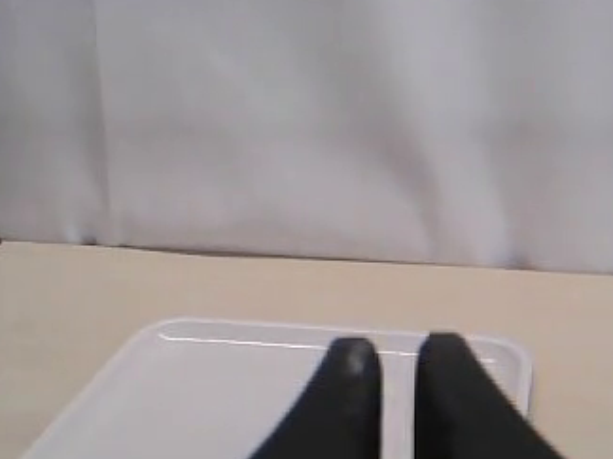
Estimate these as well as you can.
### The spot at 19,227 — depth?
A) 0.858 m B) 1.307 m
A

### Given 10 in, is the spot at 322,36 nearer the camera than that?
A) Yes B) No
B

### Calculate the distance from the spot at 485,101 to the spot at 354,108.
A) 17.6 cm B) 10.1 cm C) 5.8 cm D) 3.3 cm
B

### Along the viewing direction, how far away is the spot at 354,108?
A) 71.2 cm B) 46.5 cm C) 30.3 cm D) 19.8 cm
A

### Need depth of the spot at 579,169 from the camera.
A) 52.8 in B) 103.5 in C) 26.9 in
C

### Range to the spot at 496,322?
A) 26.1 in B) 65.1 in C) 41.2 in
A

